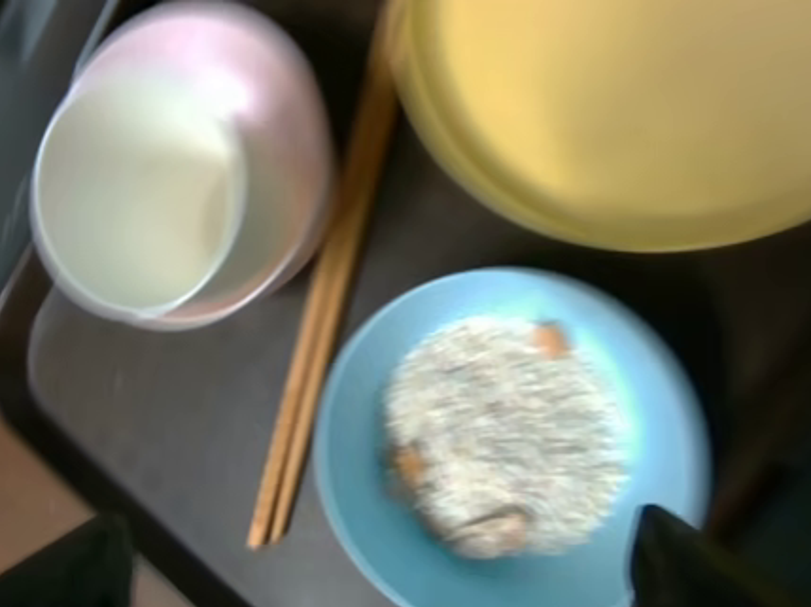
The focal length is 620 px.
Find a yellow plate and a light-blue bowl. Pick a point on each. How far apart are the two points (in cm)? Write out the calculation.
Yellow plate: pixel (649, 123), depth ≈ 22.3 cm
Light-blue bowl: pixel (511, 598), depth ≈ 22.9 cm
Offset across the image ≈ 18.2 cm
Depth offset = 22.9 - 22.3 = 0.6 cm
Straight-line distance = √(offset across the image² + depth offset²) = √(18.2² + 0.6²) = 18.2 cm
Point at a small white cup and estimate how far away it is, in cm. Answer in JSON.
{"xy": [140, 169], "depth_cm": 19.5}
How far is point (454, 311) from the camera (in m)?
0.237
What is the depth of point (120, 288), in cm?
19.1
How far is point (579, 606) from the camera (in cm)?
21.8
